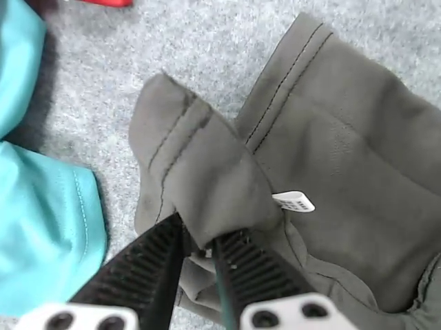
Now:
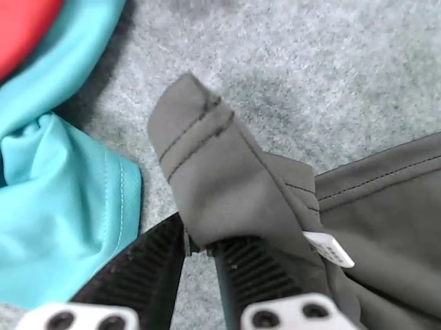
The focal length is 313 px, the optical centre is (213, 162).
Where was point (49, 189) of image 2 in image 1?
[10, 201]
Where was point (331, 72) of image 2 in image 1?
[233, 48]
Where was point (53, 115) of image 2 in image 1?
[4, 142]
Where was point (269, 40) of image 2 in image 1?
[171, 36]
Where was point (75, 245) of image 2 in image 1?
[47, 246]
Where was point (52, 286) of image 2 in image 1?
[44, 290]
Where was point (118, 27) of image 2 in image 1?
[44, 59]
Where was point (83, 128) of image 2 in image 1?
[38, 151]
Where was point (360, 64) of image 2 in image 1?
[255, 34]
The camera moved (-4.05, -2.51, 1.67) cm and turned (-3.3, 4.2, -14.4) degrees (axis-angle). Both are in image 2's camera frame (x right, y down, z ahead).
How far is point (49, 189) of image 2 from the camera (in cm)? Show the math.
In image 1: (10, 201)
Lens distortion: small
Corrected for the turn = (10, 201) rotated by (3.3, -4.2, 14.4) degrees = (-25, 127)
Shift in x = -25 - 49 = -74 px
Pixels from centre = -25 - 213 = -238 px
Depth = (focal length * move right - pixels from centre * move ahead) / shift = (313 * (-4.05) - (-238) * 1.67) / (-74) = (-1267.65 - (-397.46)) / (-74) = -870.19 / (-74) = 11.8 cm
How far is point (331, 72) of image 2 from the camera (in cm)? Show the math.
In image 1: (233, 48)
Lens distortion: small
Corrected for the turn = (233, 48) rotated by (3.3, -4.2, 14.4) degrees = (241, 34)
Shift in x = 241 - 331 = -90 px
Pixels from centre = 241 - 213 = 28 px
Depth = (focal length * move right - pixels from centre * move ahead) / shift = (313 * (-4.05) - 28 * 1.67) / (-90) = (-1267.65 - 46.76) / (-90) = -1314.41 / (-90) = 14.6 cm
